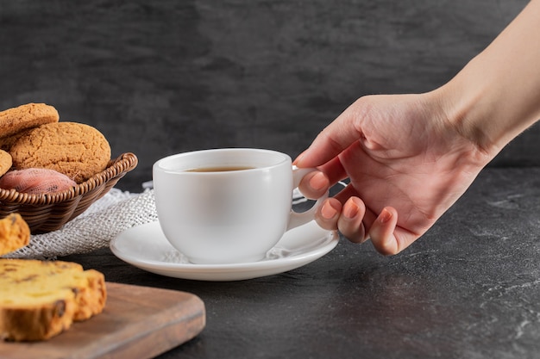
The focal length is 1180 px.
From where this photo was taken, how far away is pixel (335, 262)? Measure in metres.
Pixel (335, 262) sits about 0.789 m away.
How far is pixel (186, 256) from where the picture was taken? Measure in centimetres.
I'd estimate 75.8 cm.
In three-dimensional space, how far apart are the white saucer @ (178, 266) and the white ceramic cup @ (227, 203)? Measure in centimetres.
5.0 cm
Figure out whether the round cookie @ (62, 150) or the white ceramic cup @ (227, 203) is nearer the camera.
It looks like the white ceramic cup is nearer.
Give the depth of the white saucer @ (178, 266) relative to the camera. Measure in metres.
0.711 m or so.
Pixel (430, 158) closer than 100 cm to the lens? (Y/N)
Y
